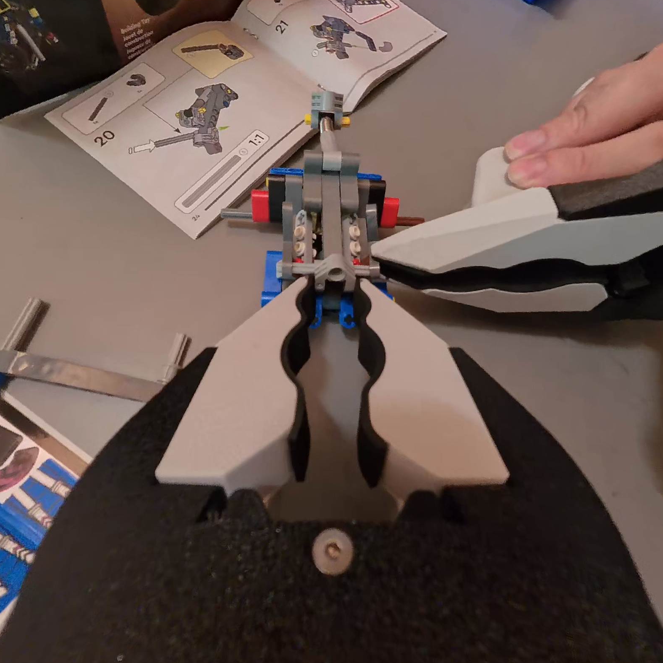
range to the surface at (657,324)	21 cm
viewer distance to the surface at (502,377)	18 cm
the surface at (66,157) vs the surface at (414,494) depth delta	11 cm
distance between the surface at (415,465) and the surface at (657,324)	24 cm
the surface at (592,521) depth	6 cm
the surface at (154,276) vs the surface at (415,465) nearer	the surface at (415,465)
